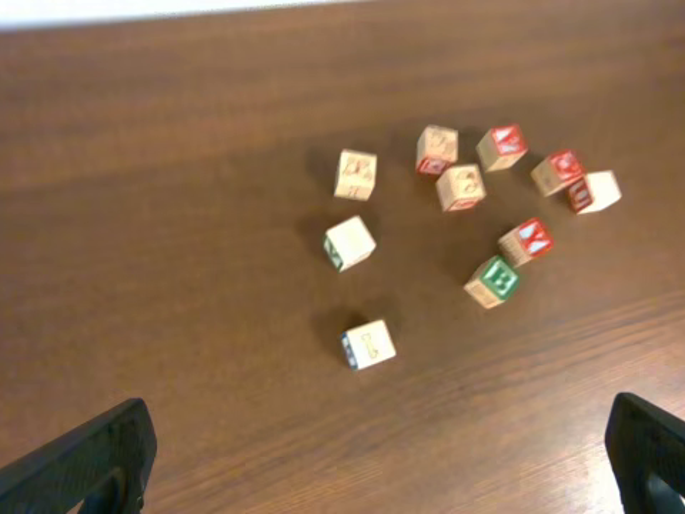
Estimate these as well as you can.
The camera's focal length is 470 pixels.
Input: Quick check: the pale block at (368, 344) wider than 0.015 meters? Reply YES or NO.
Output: YES
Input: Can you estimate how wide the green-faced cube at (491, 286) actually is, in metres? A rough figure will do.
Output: 0.04 meters wide.
